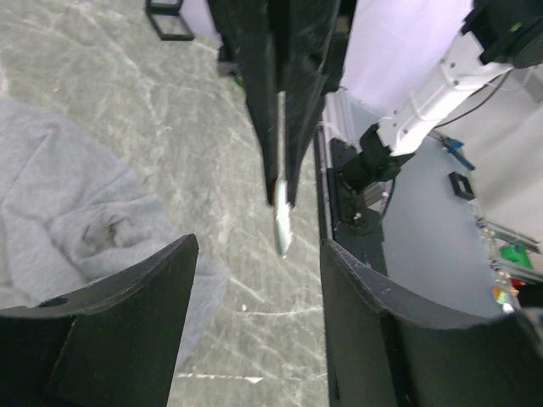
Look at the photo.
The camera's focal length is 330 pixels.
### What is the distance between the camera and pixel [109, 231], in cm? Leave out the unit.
35.7

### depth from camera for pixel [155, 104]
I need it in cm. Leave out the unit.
51.7

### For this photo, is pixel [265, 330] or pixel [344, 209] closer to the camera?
pixel [265, 330]

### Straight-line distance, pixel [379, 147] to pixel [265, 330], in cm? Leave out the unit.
34.0

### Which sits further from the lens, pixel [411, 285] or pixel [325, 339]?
pixel [411, 285]

